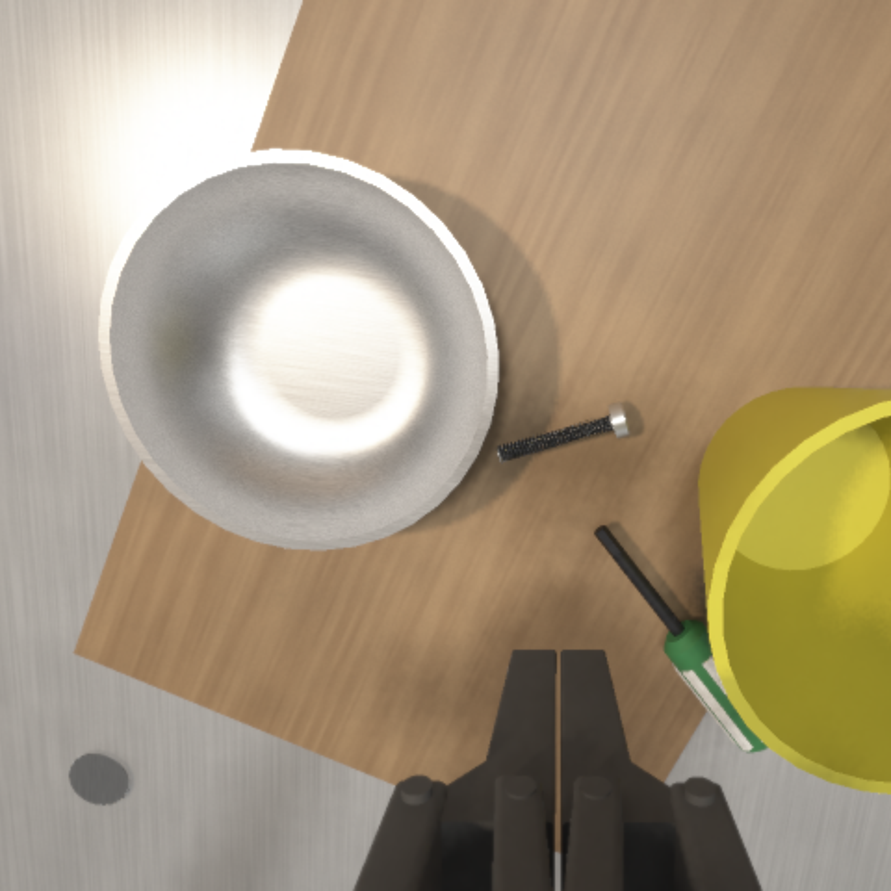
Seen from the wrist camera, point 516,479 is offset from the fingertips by 14mm to the left.
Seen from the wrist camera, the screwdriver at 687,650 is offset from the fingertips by 42mm to the right.
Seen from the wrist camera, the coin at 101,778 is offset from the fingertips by 169mm to the left.
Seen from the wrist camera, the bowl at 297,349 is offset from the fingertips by 81mm to the left.
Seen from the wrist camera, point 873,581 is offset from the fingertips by 97mm to the right.
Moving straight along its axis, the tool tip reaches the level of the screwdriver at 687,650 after 78mm.
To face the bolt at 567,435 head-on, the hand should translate 2mm to the right and 36mm up.
